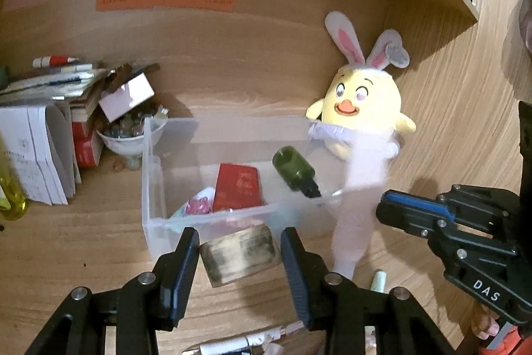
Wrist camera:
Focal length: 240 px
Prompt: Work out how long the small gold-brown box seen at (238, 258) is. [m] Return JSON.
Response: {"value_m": 0.039}

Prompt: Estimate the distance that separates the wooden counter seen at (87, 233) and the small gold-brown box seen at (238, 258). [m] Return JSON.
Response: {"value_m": 0.200}

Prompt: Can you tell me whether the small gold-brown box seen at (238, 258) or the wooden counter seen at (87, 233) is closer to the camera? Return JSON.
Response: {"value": "small gold-brown box"}

